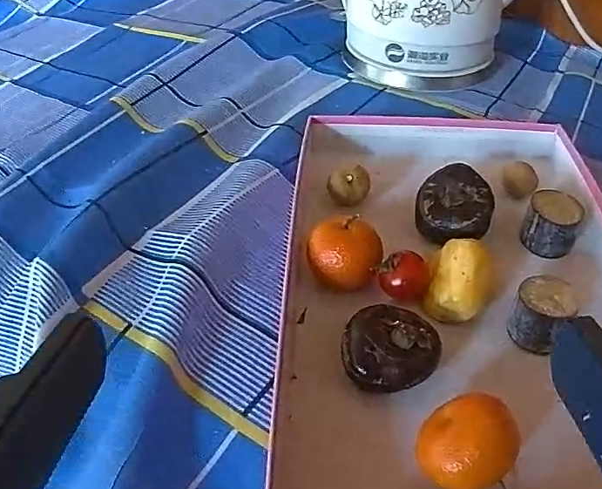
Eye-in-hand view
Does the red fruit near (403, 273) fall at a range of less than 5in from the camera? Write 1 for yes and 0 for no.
0
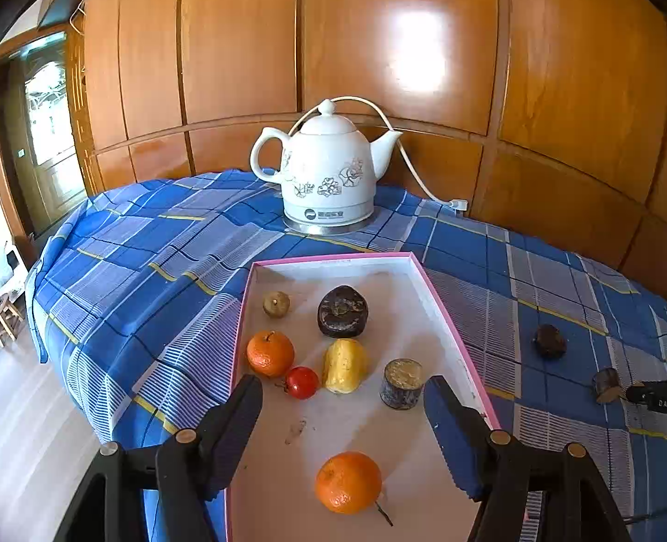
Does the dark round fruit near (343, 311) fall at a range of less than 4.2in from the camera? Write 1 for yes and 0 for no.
0
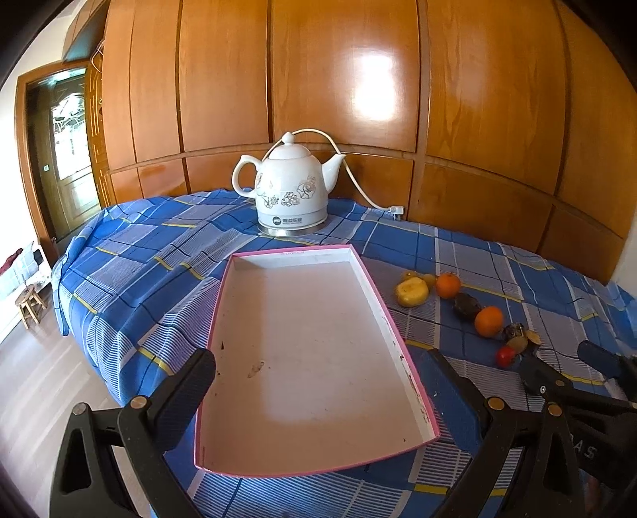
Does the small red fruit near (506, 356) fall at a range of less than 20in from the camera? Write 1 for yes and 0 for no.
1
